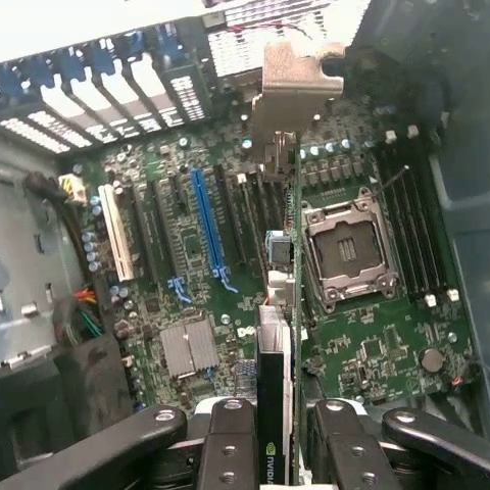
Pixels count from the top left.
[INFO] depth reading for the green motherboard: 36 centimetres
